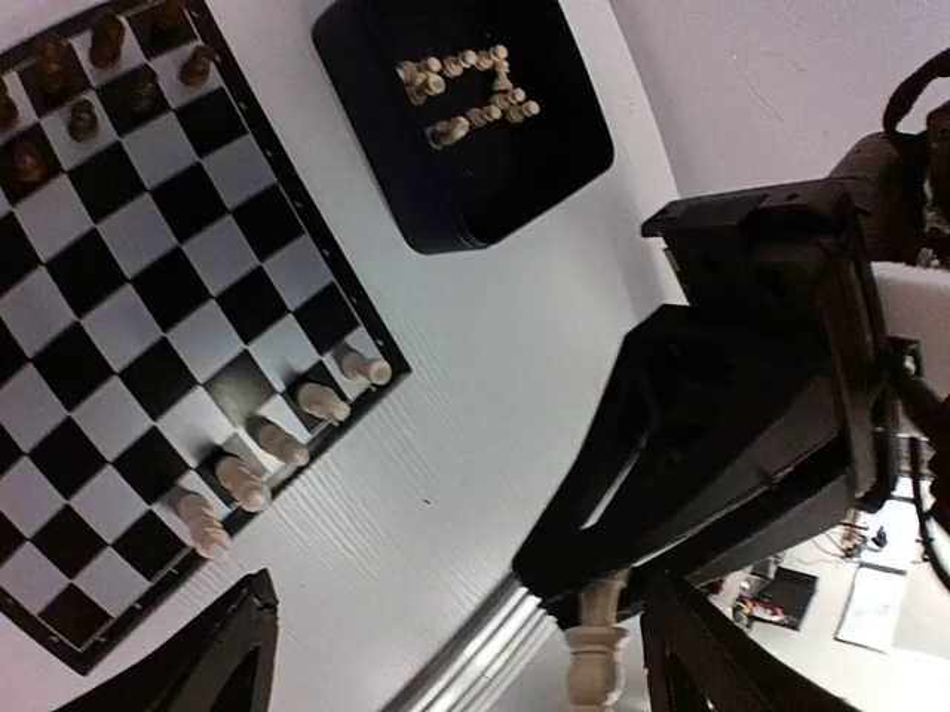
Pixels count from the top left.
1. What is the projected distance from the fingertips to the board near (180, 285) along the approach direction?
153 mm
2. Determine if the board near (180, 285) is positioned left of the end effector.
yes
